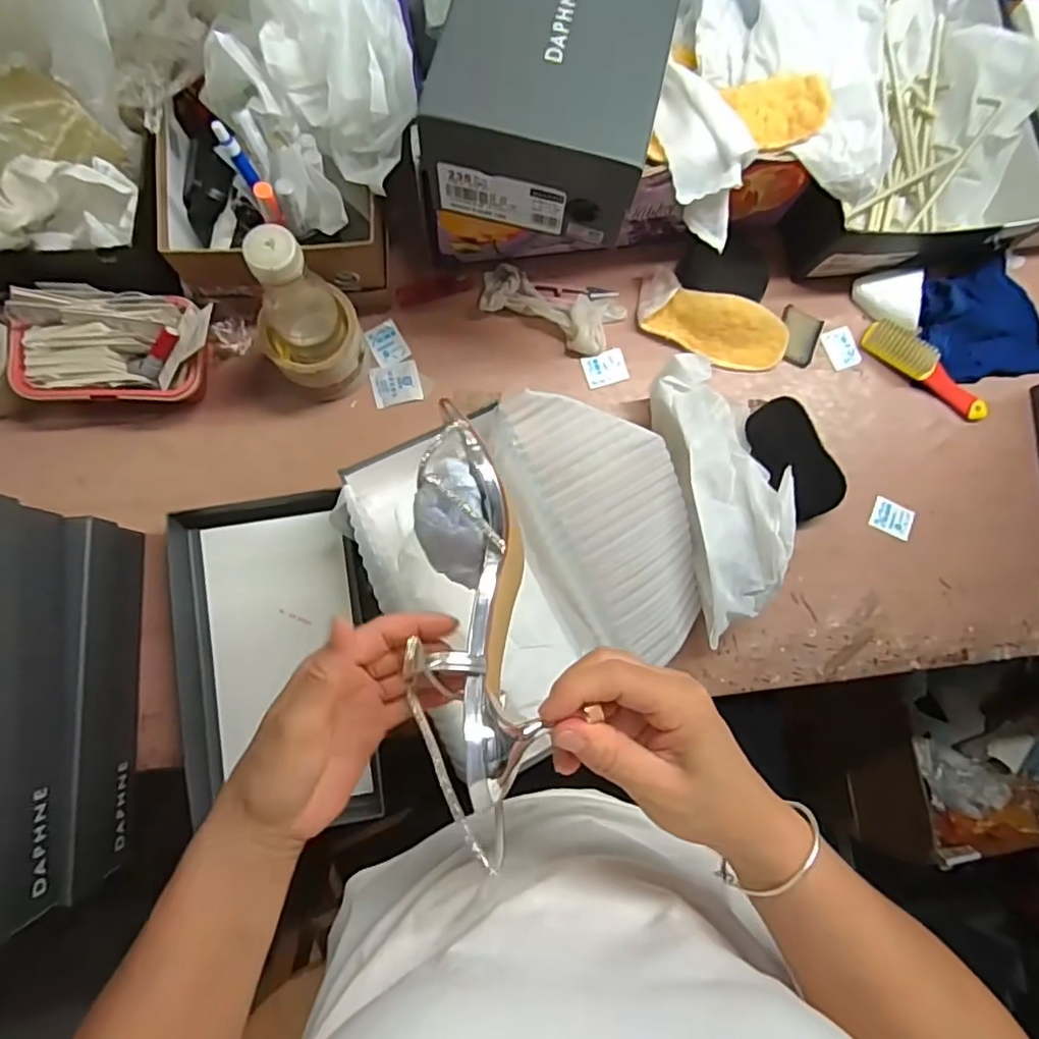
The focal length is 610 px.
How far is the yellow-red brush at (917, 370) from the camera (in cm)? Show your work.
Edges: (865, 328), (988, 411)
Real span across the view ≈ 16.3 cm
Span in the image = √((988 - 865)² + (411 - 328)²) = 148 px
Depth = focal length × real span / span in the image = 610 × 16.3 / 148 = 67.2 cm
